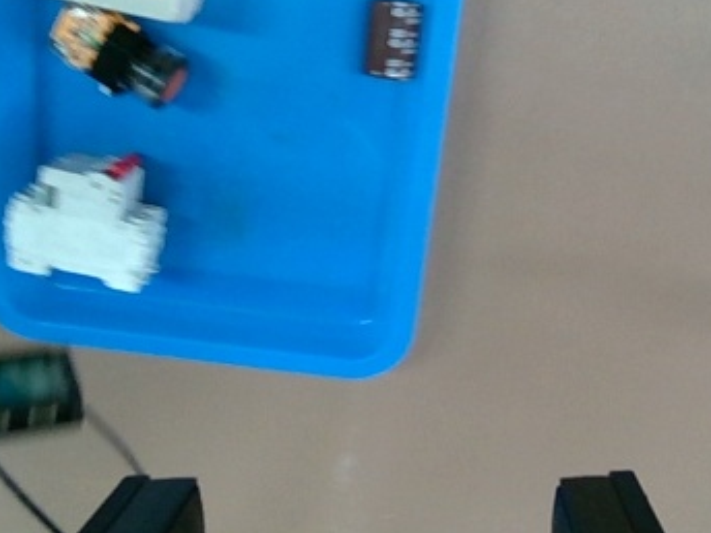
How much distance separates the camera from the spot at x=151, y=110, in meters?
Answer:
About 0.480 meters.
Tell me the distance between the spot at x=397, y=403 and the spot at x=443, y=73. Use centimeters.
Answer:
The distance is about 23.1 centimeters.
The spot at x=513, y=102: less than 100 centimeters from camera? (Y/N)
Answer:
Y
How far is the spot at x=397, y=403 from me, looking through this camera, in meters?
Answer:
That's 0.548 meters.
